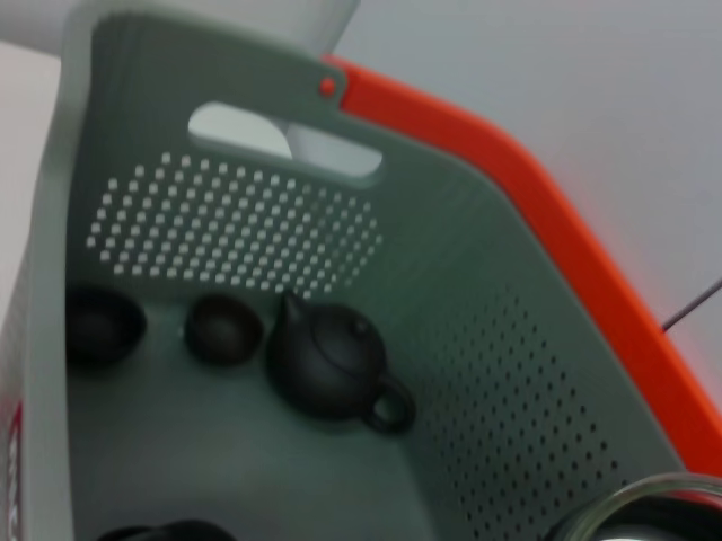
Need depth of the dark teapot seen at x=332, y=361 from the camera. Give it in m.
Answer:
It's roughly 0.416m from the lens.
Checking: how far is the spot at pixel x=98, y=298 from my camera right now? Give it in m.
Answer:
Roughly 0.387m.
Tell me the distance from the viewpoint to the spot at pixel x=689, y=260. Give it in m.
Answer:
0.332m or so.
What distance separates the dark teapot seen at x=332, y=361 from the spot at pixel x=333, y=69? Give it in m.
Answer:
Somewhere around 0.172m.
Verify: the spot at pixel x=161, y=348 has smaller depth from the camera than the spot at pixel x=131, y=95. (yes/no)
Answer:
no
